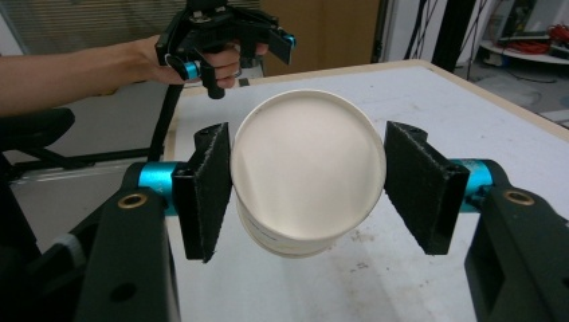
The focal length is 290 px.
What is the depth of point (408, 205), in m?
0.091
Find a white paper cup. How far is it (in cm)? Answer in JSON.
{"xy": [309, 153], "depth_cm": 10.2}
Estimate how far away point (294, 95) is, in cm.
10.6
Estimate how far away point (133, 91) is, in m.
2.093
